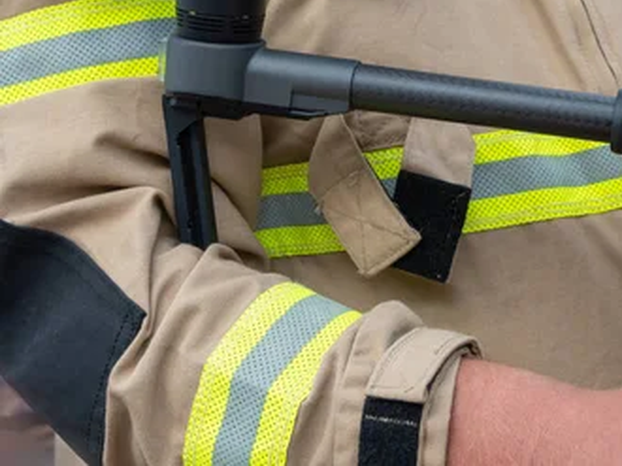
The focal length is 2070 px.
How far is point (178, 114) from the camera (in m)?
1.25
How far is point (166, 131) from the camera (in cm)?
125.4
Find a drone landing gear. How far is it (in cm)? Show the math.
Pixel: (189, 172)
Edges: (180, 99), (200, 248)
Size in pixels = √((200 - 180)² + (248 - 99)²) = 150 px
Actual size ≈ 9.1 cm
Distance from the camera = focal length · actual size / size in pixels = 2070 · 9.1 / 150 = 125.6 cm
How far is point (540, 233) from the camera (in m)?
1.38
